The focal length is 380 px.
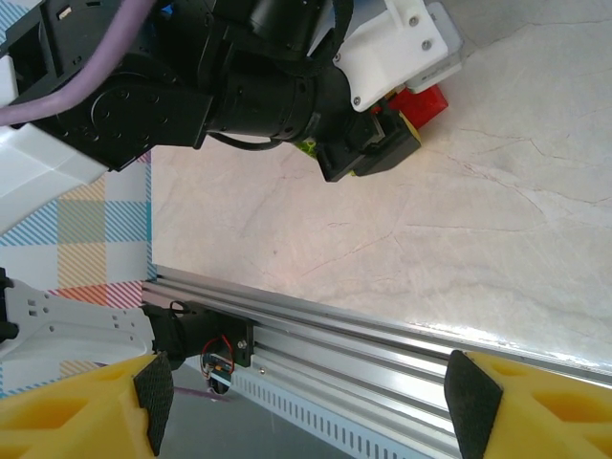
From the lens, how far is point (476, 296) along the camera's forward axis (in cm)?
30.9

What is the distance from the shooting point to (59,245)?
718mm

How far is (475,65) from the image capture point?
1.000 ft

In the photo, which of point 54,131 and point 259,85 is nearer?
point 54,131

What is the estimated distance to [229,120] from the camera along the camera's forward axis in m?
0.220

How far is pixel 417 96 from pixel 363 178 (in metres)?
0.099

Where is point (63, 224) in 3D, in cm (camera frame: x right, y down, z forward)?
(-46.2, -1.3, 72.3)

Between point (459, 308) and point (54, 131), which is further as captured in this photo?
point (459, 308)

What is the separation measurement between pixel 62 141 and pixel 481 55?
0.304m

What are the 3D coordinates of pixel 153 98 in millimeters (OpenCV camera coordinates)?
(-70, -63, 177)

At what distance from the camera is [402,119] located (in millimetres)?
280

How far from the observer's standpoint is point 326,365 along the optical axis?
17.12 inches

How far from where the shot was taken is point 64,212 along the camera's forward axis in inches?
28.53

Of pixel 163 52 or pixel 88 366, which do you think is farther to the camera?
pixel 88 366

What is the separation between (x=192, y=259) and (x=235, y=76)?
50.1 cm

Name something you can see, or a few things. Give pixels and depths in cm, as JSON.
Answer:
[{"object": "red lego", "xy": [423, 100], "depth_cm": 31.8}]

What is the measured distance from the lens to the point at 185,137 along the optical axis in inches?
8.01

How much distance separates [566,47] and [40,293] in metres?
0.483
